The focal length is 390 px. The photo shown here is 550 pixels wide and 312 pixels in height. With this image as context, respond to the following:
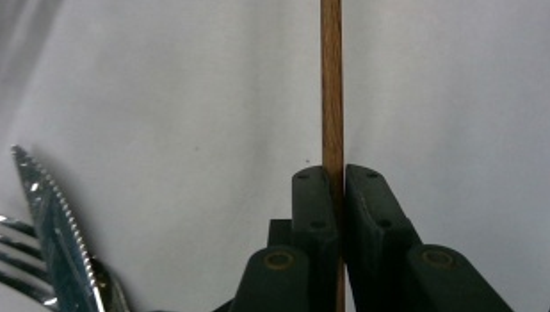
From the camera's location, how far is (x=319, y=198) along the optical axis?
0.283ft

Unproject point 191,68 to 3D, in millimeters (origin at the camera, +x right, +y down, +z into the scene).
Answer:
(-31, -32, 148)

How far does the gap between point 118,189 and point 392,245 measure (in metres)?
0.11

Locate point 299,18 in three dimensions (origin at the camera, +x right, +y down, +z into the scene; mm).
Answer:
(10, -52, 147)

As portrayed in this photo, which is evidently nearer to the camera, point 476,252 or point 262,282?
point 262,282

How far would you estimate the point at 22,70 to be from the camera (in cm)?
15.0

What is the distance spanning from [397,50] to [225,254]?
0.326ft

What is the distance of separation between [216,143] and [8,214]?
8.0cm

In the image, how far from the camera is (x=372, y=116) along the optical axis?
14.3 cm

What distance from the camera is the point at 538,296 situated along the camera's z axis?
0.13 meters

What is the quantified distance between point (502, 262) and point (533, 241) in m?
0.01

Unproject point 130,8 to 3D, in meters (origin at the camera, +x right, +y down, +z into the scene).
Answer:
(-0.054, -0.055, 0.150)

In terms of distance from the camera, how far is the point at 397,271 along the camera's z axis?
7.1cm

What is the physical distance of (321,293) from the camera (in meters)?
0.07

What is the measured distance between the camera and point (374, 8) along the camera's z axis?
0.15 metres

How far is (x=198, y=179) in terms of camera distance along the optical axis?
5.67 inches

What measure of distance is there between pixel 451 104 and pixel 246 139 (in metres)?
0.08

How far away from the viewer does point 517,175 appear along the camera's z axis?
0.14 m

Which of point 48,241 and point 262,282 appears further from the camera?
point 48,241

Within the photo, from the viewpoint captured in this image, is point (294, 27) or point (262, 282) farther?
point (294, 27)

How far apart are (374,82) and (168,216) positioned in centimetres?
9.1
